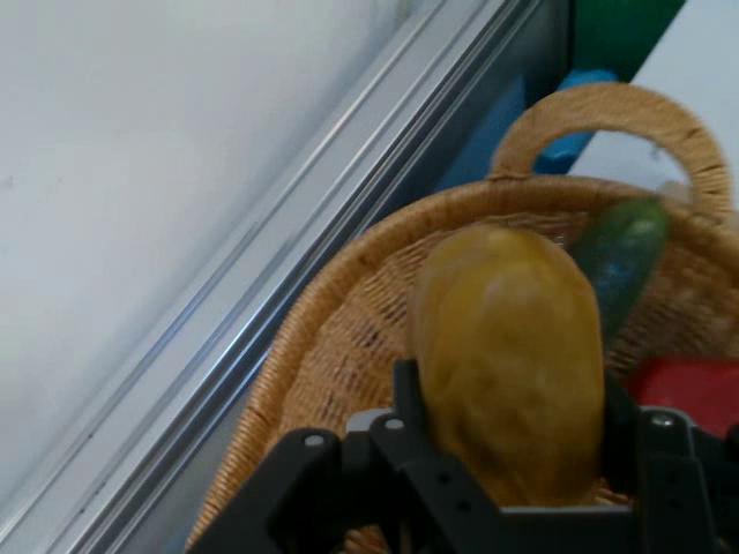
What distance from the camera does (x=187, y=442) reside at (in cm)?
46.8

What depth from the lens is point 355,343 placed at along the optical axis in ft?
1.254

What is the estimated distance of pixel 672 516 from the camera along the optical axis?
10.1cm

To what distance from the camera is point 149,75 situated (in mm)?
427

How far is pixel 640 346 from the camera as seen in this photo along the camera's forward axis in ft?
1.184

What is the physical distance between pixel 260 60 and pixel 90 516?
32.2 centimetres

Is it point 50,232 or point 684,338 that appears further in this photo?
point 50,232

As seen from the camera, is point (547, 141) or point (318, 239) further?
point (318, 239)

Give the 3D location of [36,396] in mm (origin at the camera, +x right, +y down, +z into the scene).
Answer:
(-214, 77, 451)

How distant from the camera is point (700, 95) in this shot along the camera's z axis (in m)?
0.469

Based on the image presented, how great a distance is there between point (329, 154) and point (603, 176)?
7.85 inches

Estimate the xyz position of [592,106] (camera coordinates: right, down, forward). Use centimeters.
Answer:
(10.4, -7.9, 32.9)

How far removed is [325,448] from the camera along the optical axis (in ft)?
0.426

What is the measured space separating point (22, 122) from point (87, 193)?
2.35 inches

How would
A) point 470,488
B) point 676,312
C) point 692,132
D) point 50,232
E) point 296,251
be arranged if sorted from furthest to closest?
point 296,251, point 50,232, point 676,312, point 692,132, point 470,488

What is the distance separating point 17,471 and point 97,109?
0.241 meters

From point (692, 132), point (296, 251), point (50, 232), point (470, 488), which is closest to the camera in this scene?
point (470, 488)

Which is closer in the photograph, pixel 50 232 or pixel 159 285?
pixel 50 232

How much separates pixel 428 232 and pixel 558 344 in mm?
228

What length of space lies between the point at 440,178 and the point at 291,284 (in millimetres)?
178

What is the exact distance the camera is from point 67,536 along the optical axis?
43.3 centimetres

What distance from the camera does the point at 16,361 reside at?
0.431m

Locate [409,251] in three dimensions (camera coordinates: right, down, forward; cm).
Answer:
(2.1, -1.4, 37.5)
